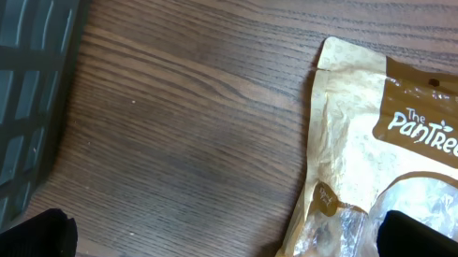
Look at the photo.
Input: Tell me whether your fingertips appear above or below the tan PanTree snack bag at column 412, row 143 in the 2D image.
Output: Below.
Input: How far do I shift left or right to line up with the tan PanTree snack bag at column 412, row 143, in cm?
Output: Right 12.7 centimetres.
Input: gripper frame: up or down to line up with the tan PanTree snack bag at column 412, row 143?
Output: Down.
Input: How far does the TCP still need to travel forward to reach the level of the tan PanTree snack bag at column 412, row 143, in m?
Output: About 0.098 metres.
